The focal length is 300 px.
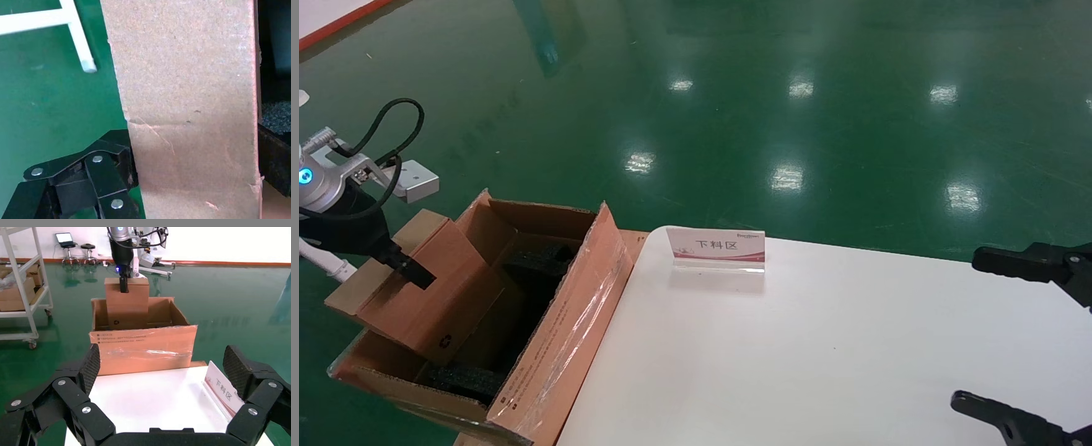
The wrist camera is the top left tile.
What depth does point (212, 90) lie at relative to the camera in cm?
11.4

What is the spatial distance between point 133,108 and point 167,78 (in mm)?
21

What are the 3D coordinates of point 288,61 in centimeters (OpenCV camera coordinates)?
(20.9, -7.0, 41.1)

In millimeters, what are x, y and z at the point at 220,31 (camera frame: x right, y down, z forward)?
(28, -28, 105)

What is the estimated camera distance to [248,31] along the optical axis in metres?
0.102

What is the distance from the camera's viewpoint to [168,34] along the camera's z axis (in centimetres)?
11.2

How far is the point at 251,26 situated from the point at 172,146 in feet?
0.193

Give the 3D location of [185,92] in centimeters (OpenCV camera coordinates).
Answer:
(1.6, -0.7, 11.8)

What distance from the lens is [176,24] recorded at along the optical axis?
0.361ft

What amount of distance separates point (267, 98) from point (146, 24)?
30.2cm

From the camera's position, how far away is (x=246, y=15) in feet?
0.330

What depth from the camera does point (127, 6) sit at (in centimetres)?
11.4

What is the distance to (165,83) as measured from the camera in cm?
11.9

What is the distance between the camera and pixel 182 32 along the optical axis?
0.110m

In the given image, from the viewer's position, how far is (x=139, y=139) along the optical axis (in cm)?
13.3
